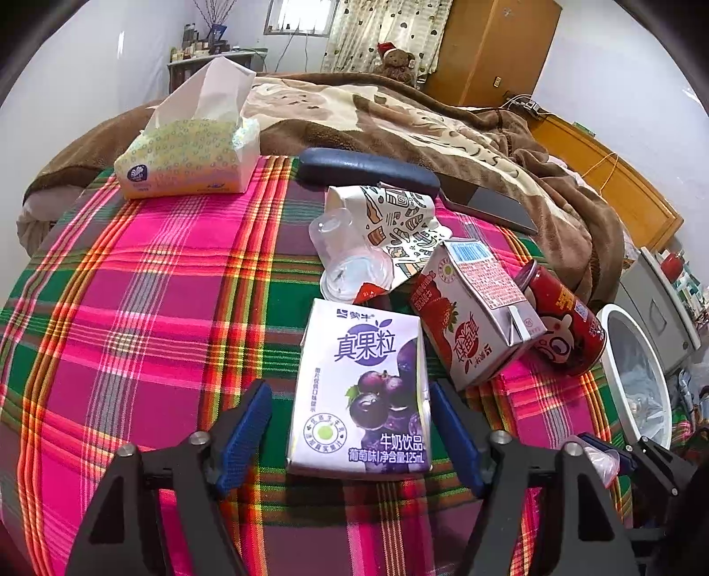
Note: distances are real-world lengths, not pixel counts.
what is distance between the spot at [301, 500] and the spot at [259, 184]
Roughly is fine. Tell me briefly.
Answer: It comes to 245 millimetres.
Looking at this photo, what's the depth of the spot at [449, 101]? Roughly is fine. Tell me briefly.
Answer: It's about 1422 millimetres away.
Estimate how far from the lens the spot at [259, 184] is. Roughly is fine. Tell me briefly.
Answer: About 225 millimetres from the camera.
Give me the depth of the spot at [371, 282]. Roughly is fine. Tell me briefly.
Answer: Looks like 147 millimetres.
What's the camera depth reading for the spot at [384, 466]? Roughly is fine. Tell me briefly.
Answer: Looks like 77 millimetres.
